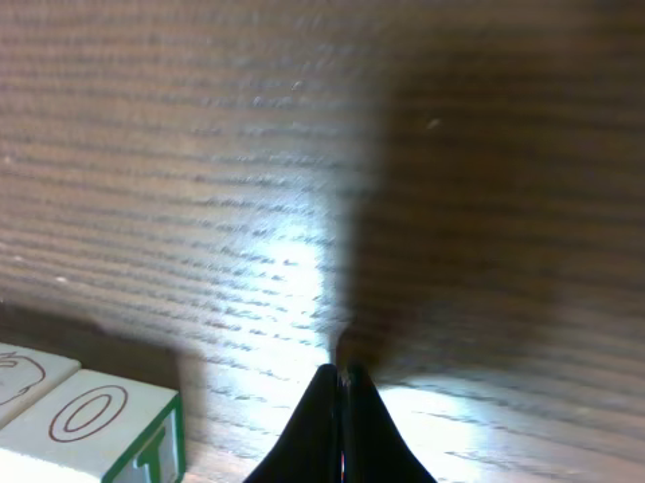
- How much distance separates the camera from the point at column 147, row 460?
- ~10.3 centimeters
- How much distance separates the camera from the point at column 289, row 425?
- ~6.8 centimeters
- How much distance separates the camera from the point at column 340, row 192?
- ~8.8 centimeters
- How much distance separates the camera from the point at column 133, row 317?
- ~11.1 centimeters
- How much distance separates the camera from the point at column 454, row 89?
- ~7.7 centimeters
